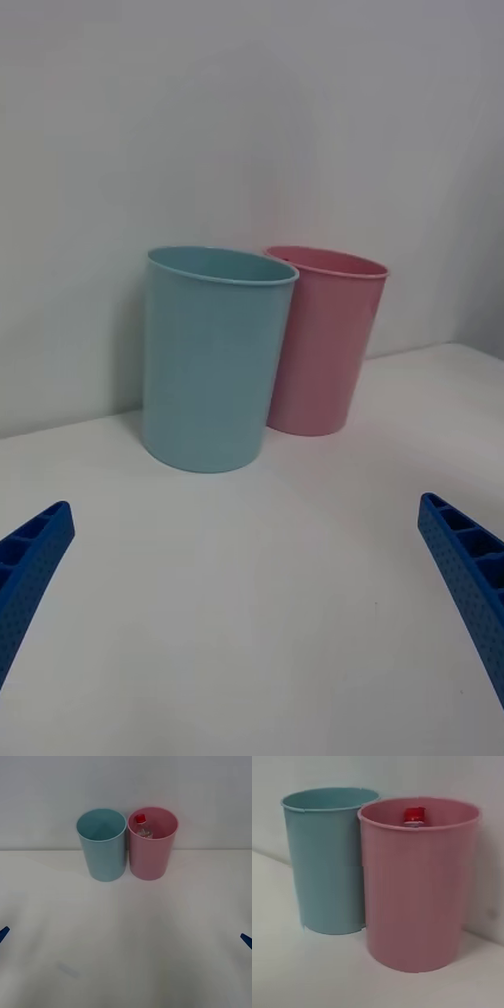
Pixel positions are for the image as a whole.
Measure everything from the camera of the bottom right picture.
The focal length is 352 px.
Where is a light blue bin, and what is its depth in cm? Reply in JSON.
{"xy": [328, 862], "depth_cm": 55.1}
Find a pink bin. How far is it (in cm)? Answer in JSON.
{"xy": [417, 889], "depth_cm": 45.4}
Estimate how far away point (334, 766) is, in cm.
66.2
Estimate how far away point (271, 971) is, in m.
0.552
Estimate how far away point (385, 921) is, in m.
0.506
